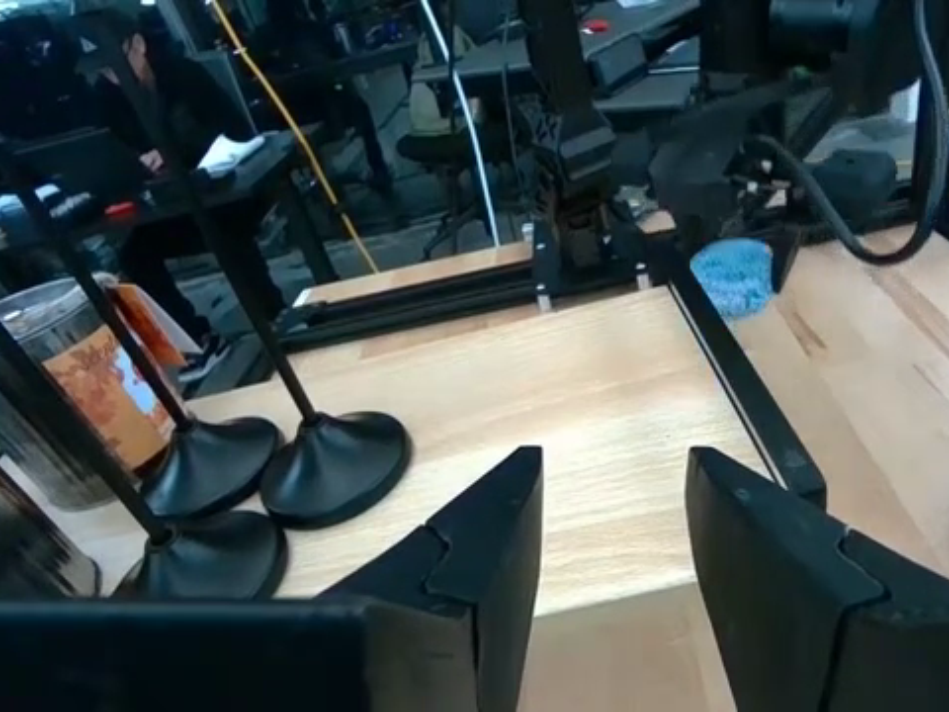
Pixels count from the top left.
Looking at a transparency of this image from its reverse side, is the metal tin at [30, 564] to the right or left?
Answer: right
If a hand at the photo's centre retreats from the metal tin at [30, 564], does it go left or right?
Answer: right
